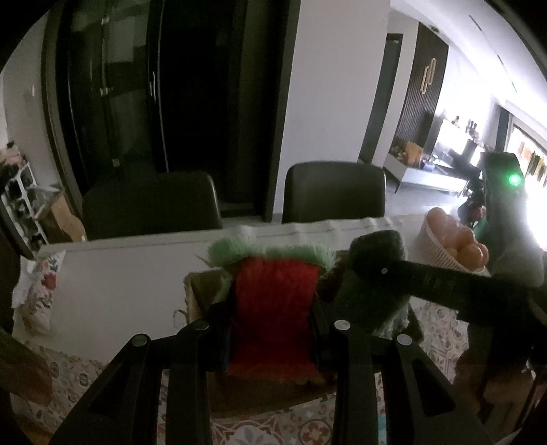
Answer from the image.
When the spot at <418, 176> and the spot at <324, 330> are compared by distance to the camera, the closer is the spot at <324, 330>.
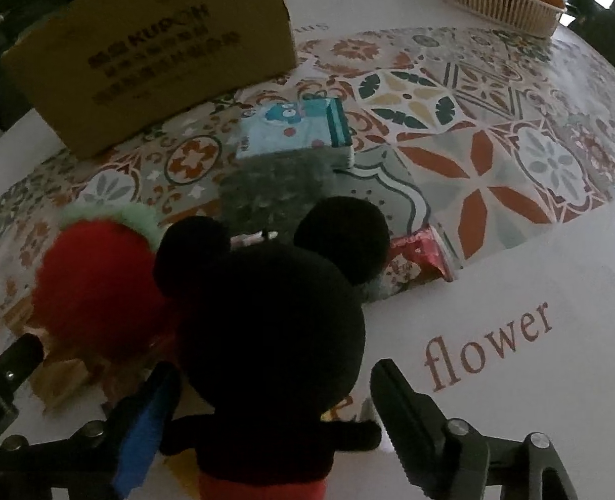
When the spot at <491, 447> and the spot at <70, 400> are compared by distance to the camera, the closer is the spot at <491, 447>.
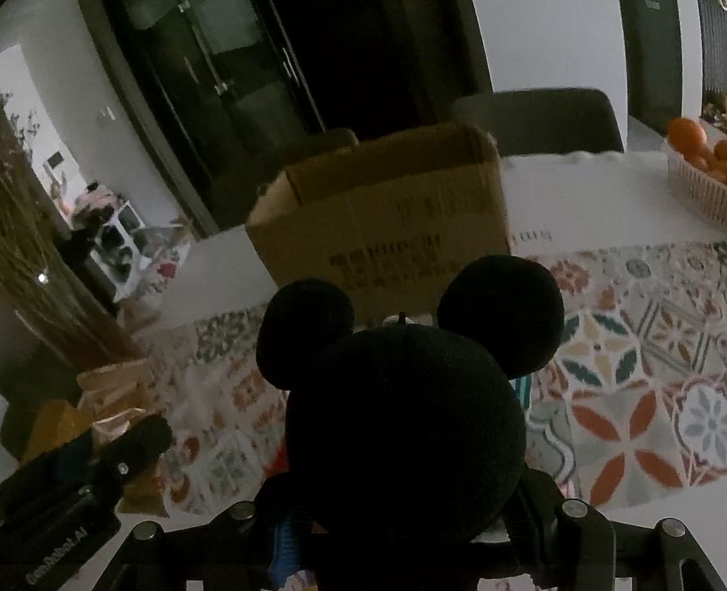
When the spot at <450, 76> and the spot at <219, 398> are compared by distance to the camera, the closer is the spot at <219, 398>.
